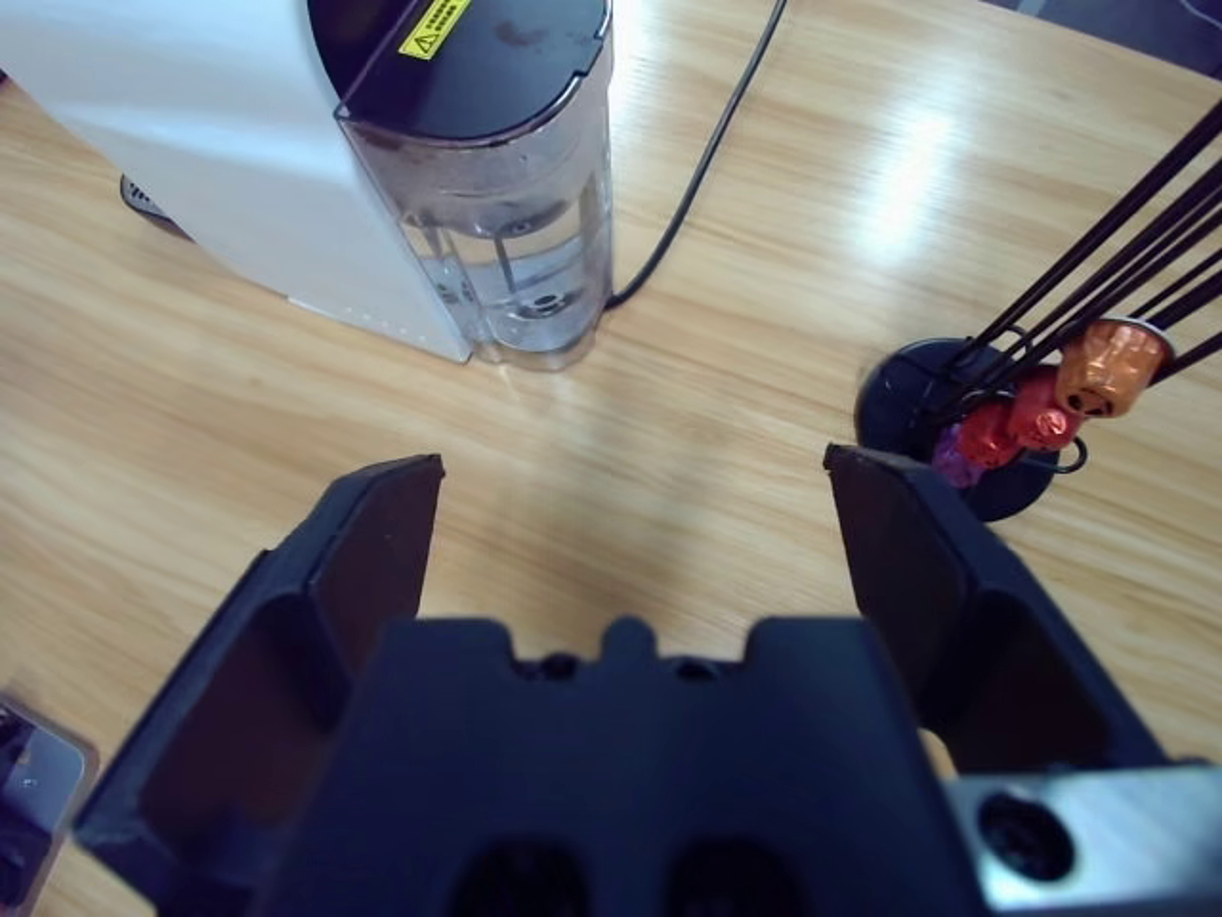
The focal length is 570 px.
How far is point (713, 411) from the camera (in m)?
0.33
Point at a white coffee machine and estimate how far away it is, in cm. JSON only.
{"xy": [388, 161], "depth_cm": 19.3}
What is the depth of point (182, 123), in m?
0.21
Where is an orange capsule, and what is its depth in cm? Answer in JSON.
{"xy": [1114, 362], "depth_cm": 19.1}
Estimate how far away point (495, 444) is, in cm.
33.0
